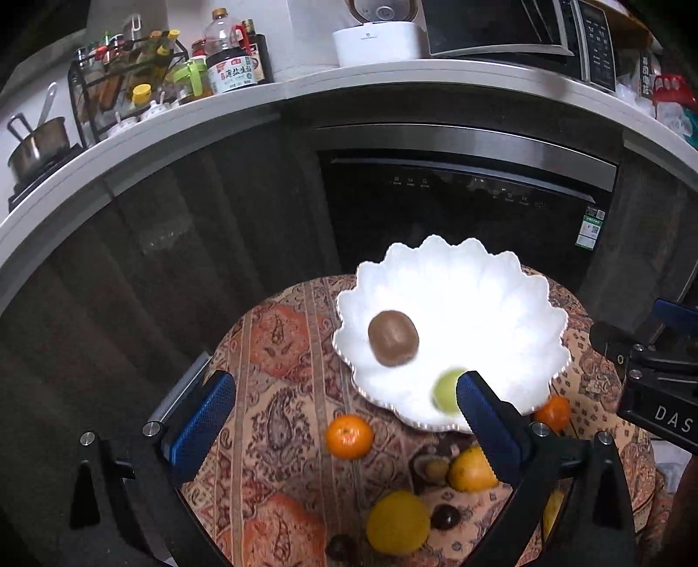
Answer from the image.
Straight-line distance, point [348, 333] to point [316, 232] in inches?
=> Approximately 16.3 inches.
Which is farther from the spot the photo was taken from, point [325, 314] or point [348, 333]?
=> Point [325, 314] sits farther back.
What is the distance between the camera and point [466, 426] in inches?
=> Roughly 8.0 inches from the viewpoint.
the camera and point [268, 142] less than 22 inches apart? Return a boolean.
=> true
